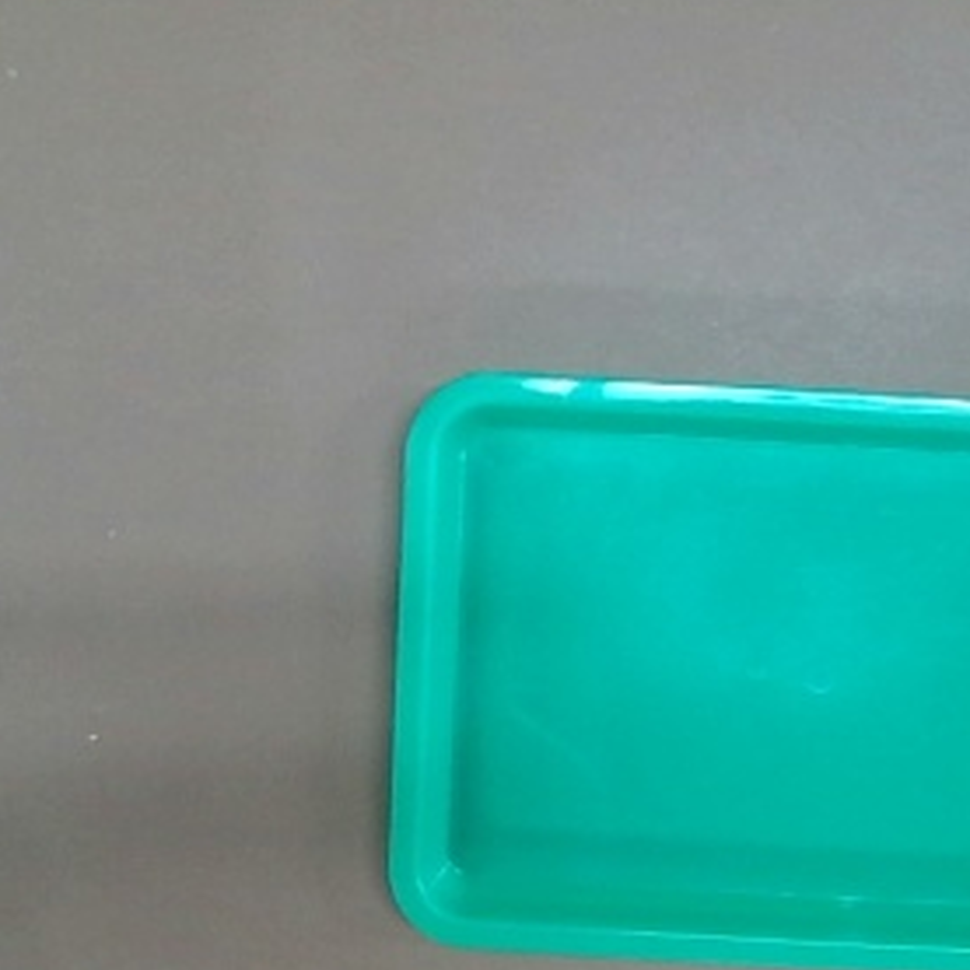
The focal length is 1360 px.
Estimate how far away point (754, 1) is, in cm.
60.3
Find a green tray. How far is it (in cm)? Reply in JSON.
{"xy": [772, 670], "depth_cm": 63.7}
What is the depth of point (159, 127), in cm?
61.5
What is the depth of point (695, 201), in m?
0.613
